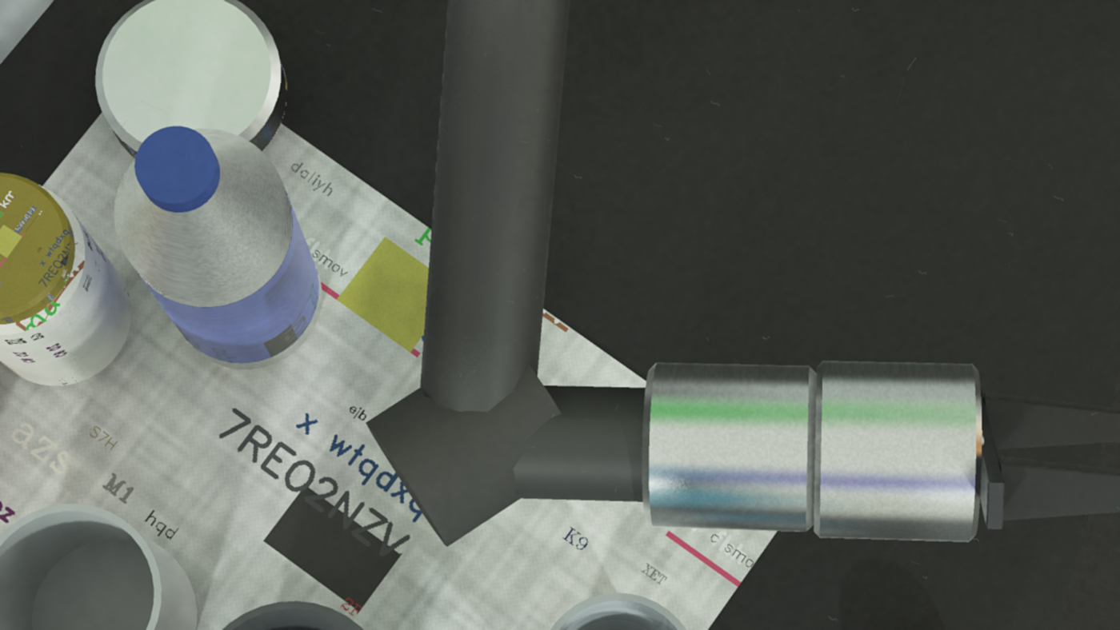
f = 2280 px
Of the two, the bottle located at 219,245 and point 234,388, which is closest to the camera? Tell me briefly.
The bottle located at 219,245 is closest.
How much distance separates the camera from the can located at 190,72? Report lengths in centimeters. Tell me briefly.
Roughly 104.1 cm.
What depth would a depth sensor at the camera report for point 762,430? Report lengths in centimeters. Tell me briefly.
It's about 86.9 cm away.
